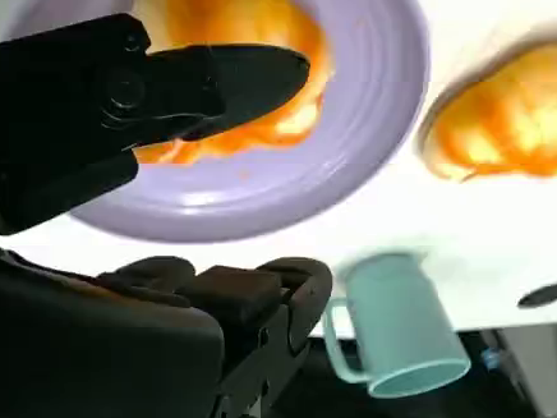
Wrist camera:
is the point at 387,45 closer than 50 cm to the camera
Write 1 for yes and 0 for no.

1

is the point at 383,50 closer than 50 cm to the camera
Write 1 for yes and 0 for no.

1

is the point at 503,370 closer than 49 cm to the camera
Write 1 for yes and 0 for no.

0

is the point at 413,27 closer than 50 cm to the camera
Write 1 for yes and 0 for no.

1

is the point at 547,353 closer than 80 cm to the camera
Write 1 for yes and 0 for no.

0

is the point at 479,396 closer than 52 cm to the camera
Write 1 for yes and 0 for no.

0

